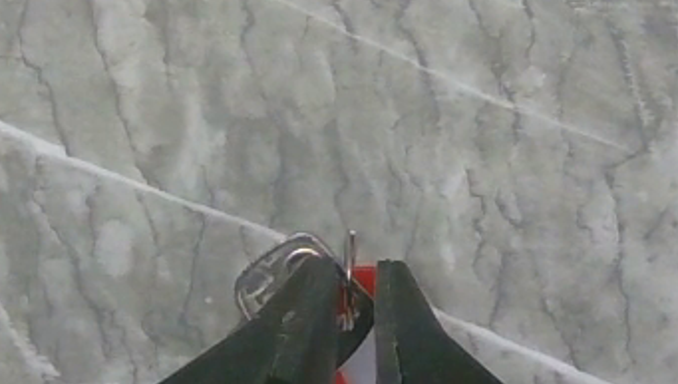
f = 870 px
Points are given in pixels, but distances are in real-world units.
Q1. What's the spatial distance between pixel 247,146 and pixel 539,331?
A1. The distance is about 65 mm.

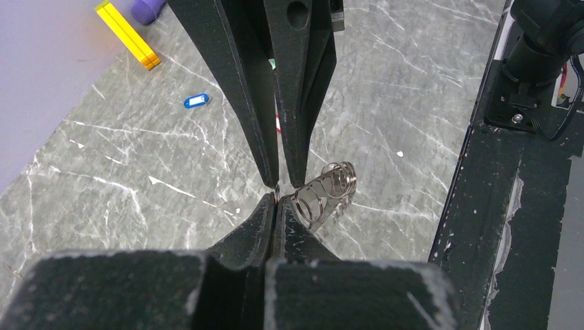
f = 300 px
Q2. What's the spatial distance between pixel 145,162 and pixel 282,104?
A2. The distance is about 452 mm.

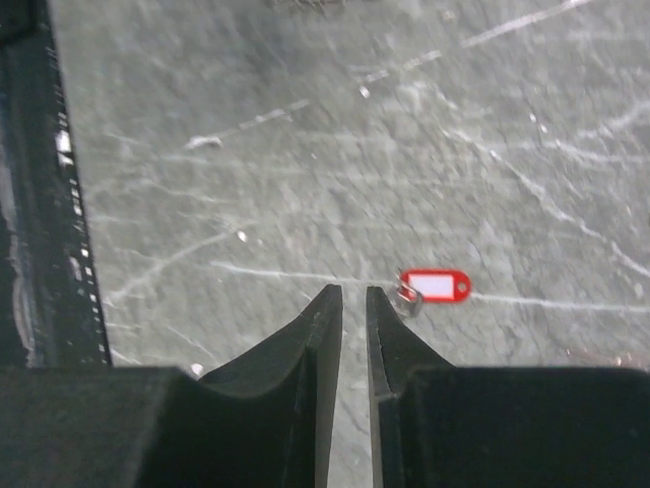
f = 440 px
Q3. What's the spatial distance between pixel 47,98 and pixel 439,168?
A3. The distance is about 352 mm.

